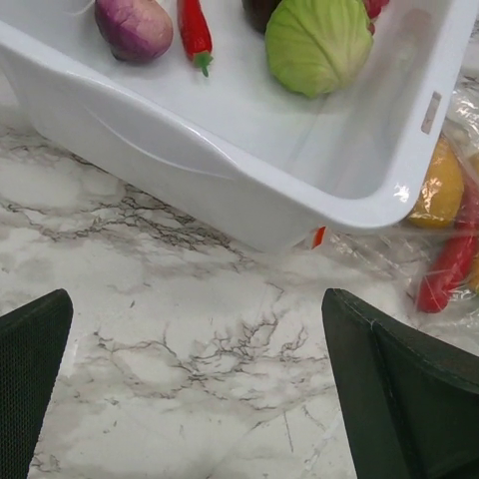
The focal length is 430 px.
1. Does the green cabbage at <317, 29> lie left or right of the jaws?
right
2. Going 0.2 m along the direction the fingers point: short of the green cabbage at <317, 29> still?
yes
